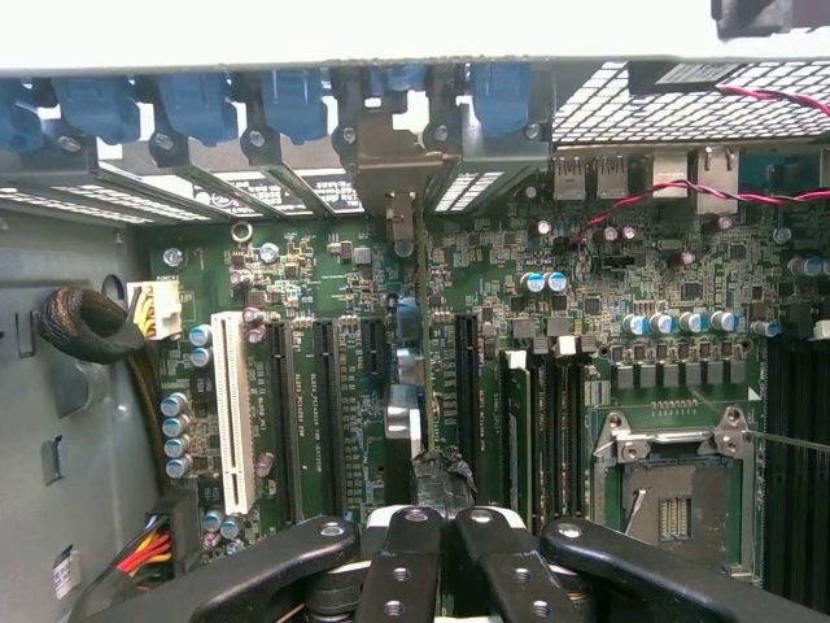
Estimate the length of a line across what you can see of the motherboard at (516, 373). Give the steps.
Real span ≈ 27.3 cm
Opposite edges: (163, 358), (765, 384)
Apparent span = √((765 − 163)² + (384 − 358)²) = 603 px
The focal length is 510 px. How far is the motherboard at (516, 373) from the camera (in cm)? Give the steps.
Depth = focal length × real span / apparent span = 510 × 27.3 / 603 = 23.1 cm
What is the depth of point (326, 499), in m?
0.230
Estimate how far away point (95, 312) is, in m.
0.173
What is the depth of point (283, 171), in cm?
12.4
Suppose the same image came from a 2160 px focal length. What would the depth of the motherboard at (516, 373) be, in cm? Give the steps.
Depth = focal length × real span / apparent span = 2160 × 27.3 / 603 = 97.8 cm
